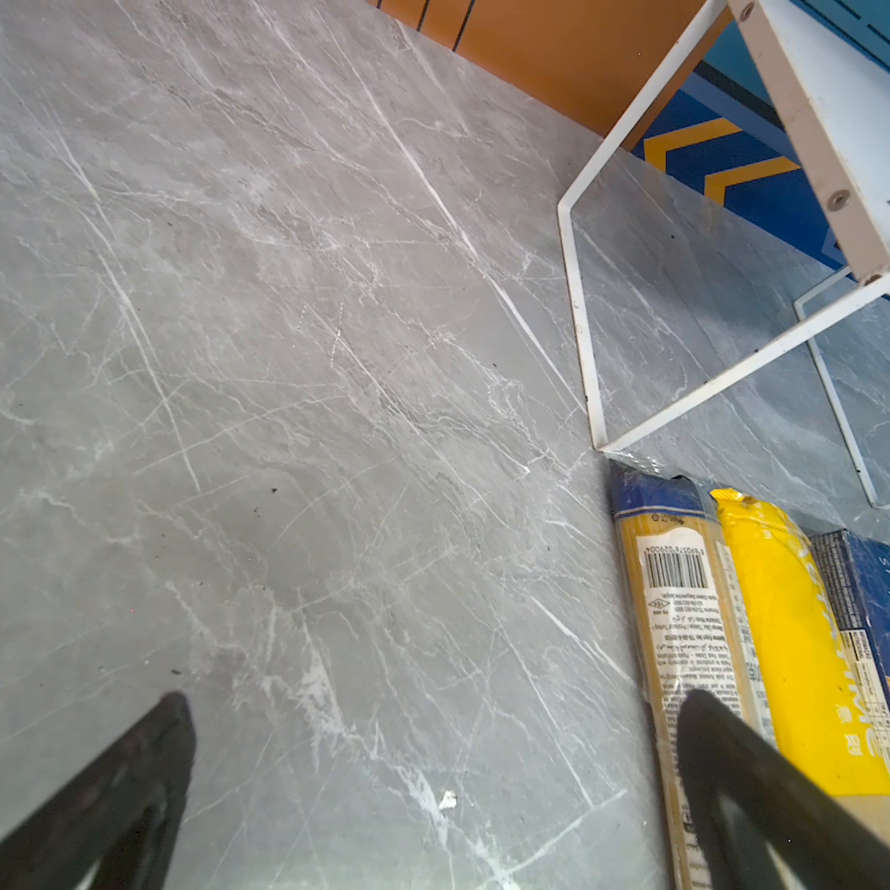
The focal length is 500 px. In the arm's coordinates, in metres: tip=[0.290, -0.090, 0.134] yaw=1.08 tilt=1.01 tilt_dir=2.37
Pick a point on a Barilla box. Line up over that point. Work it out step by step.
Barilla box: at (888, 644)
Where the gripper would land: (303, 723)
Error right in the image ~ 0.330 m
Error up in the image ~ 0.037 m
Image right, in the arm's axes = (cos(yaw), sin(yaw)) = (cos(1.08), sin(1.08)) = (0.471, 0.882)
Image up, in the arm's axes = (-sin(yaw), cos(yaw)) = (-0.882, 0.471)
Move = error right * image right + error up * image up = 0.330 * (0.471, 0.882) + 0.037 * (-0.882, 0.471) = (0.123, 0.308) m
New position = tip + move = (0.290, -0.090) + (0.123, 0.308) = (0.413, 0.218) m
Length of the move = sqrt(0.123**2 + 0.308**2) = 0.332 m
Lined up before moving (within 0.02 m)? 0.332 >= 0.02, so no
